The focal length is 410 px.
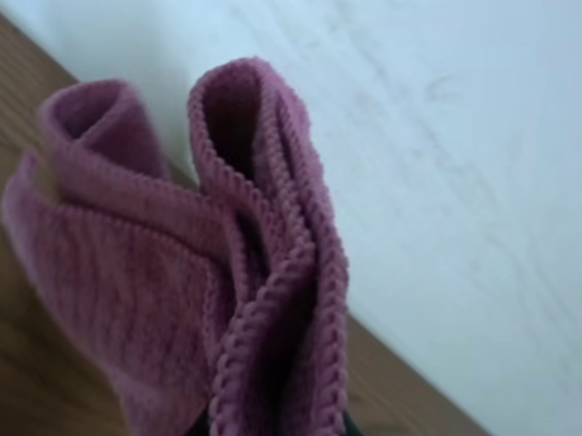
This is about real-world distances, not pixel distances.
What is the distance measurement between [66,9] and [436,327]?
41.9 cm

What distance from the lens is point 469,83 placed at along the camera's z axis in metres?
0.252

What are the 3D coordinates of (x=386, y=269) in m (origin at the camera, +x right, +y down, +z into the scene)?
(0.085, 0.046, 0.376)

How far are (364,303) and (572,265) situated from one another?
0.584 feet

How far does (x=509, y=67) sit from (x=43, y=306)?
29.1 centimetres

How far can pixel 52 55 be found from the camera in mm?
244

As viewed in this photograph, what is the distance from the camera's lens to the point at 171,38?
9.60 inches

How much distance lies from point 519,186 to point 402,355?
0.786ft

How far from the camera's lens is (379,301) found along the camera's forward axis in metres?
0.404

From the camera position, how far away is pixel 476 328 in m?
0.431

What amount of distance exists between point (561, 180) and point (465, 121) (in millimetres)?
88

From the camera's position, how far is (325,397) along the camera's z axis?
6.5cm

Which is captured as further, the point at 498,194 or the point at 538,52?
the point at 498,194

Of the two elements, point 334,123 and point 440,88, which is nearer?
point 440,88

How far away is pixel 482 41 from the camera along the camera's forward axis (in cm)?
23.5

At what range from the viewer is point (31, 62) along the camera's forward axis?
23.4 cm

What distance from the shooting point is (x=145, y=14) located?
0.235 meters

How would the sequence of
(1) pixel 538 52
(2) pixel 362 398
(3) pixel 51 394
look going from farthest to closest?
(2) pixel 362 398 > (1) pixel 538 52 > (3) pixel 51 394

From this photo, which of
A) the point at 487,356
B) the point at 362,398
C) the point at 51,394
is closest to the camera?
the point at 51,394

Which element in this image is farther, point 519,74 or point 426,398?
point 426,398

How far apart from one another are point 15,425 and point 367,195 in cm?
25.9

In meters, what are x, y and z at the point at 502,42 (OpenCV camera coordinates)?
(0.119, -0.099, 0.235)

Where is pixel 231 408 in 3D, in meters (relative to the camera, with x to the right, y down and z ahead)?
(-0.009, 0.029, 0.062)
